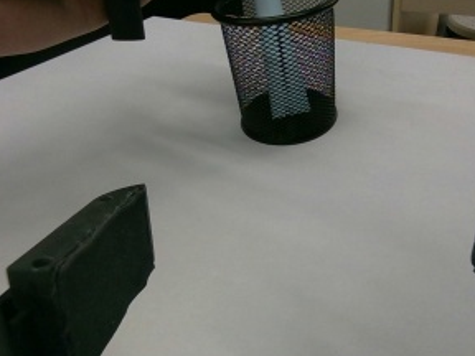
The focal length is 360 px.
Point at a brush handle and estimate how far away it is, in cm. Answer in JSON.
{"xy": [121, 32], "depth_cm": 25.6}
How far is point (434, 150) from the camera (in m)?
0.256
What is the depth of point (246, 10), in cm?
27.3
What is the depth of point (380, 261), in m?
0.190
